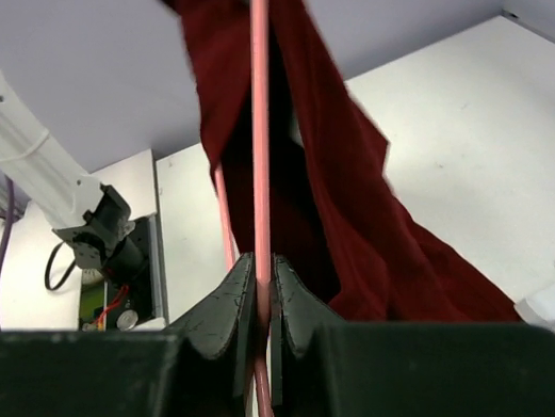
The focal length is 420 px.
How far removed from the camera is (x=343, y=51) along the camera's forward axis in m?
0.785

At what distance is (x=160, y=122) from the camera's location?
776 mm

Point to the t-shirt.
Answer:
(346, 189)

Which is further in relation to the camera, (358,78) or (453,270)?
(358,78)

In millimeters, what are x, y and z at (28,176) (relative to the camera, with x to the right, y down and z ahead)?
(-267, -34, 437)

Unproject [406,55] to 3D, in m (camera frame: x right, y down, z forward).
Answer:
(0.240, -0.284, 0.784)

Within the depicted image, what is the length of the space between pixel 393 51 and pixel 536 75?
0.257 m

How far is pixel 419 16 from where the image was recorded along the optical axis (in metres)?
0.777

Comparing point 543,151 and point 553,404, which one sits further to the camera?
point 543,151

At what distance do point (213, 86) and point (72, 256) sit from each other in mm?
570

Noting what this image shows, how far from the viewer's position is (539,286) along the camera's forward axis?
44.0cm

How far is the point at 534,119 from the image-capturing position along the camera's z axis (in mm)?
592

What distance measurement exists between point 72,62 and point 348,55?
0.487 m

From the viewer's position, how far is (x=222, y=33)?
0.199 m

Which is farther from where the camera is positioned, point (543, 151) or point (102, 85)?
point (102, 85)

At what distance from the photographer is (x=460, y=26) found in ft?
2.675

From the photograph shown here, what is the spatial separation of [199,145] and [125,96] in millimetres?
157

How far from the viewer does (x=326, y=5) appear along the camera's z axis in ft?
2.354
